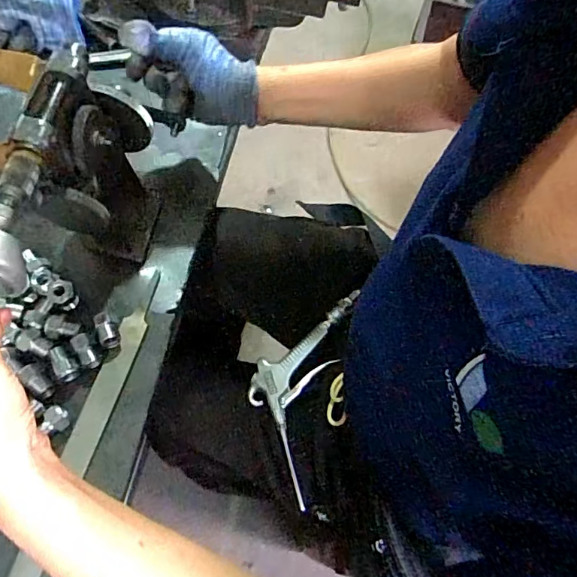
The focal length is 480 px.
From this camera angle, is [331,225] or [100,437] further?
[331,225]

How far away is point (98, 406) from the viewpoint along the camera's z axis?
0.419m

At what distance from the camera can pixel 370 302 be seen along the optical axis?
56.1cm

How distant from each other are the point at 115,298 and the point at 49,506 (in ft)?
0.802

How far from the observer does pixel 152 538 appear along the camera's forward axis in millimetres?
268

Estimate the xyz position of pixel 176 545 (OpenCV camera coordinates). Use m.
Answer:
(-0.063, 0.146, 0.272)

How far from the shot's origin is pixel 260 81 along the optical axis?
0.441 meters

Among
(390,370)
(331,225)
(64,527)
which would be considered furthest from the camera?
(331,225)

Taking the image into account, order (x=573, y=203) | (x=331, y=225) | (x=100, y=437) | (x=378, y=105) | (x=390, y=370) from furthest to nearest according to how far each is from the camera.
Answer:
1. (x=331, y=225)
2. (x=390, y=370)
3. (x=378, y=105)
4. (x=100, y=437)
5. (x=573, y=203)

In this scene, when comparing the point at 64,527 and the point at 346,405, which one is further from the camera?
the point at 346,405

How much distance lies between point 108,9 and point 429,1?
1.094 metres

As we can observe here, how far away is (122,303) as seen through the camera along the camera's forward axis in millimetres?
459

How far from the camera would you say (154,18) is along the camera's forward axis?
64.0cm

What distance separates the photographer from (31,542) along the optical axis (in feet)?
0.792

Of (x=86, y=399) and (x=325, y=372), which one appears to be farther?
(x=325, y=372)

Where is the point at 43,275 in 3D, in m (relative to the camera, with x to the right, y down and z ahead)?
(-0.225, -0.012, 0.440)

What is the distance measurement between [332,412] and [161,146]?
355 millimetres

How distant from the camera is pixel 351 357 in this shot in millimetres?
547

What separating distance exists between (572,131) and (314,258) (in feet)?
1.325

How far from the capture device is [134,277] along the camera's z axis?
474 millimetres

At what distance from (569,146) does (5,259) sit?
0.304 meters

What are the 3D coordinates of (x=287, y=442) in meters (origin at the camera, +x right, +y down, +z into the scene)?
(-0.001, 0.173, 0.534)
